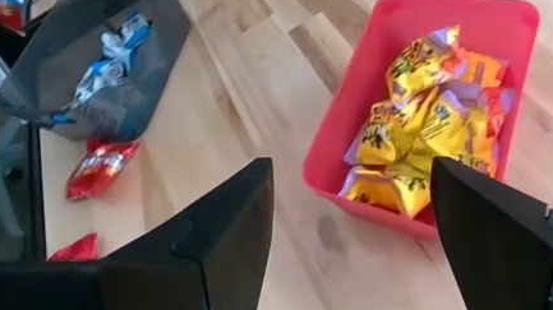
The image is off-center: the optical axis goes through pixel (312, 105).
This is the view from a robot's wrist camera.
Please report the offset of the shiny red candy packet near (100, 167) from the fingertips as a signed x, y, z triple in centimetres along the camera axes x right, y forward, z up.
(-23.0, 30.2, -4.6)
